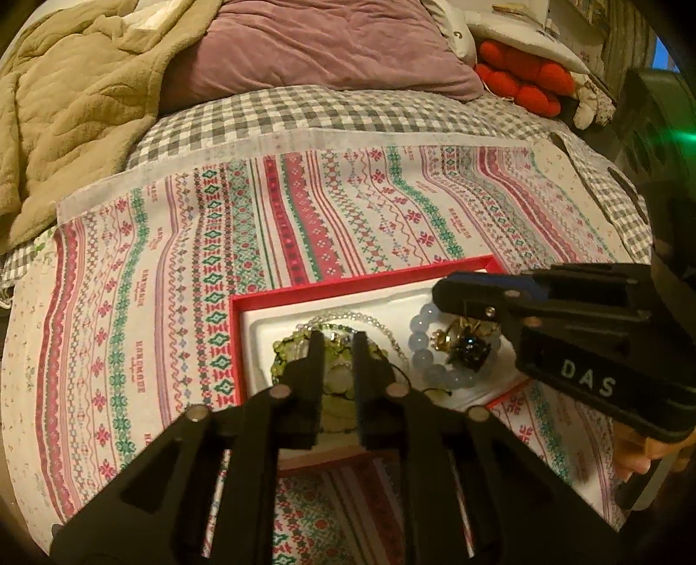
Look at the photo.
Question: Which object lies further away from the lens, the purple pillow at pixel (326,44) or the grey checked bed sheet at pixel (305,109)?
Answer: the purple pillow

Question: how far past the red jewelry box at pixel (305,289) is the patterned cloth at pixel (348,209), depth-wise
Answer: approx. 12.0 cm

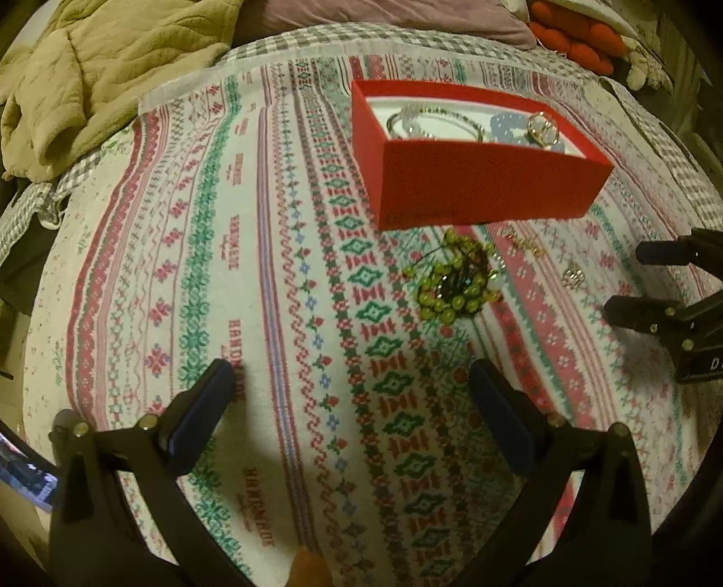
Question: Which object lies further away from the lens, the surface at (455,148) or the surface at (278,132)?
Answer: the surface at (278,132)

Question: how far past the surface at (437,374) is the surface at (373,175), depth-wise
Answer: approx. 2.8 cm

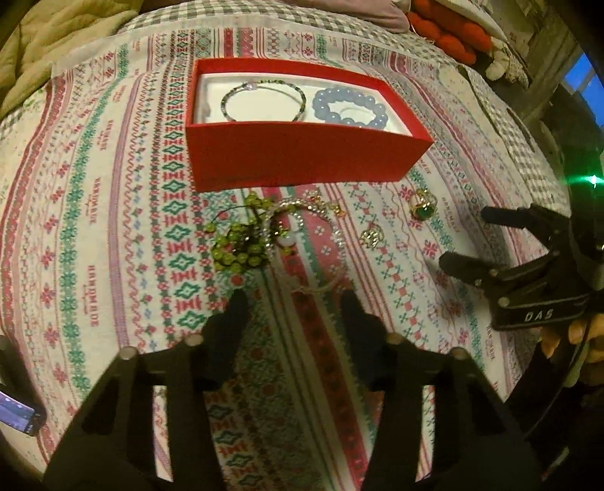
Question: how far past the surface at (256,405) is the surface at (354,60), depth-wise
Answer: approx. 21.0 cm

